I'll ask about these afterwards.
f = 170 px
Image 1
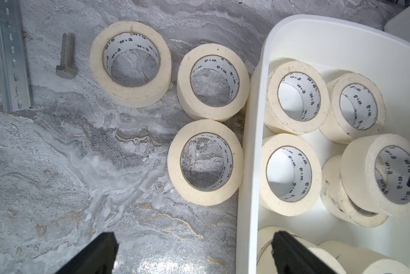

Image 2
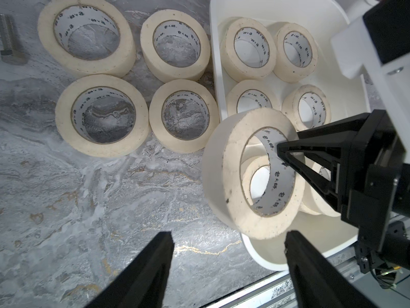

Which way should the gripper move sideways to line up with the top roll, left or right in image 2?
Left
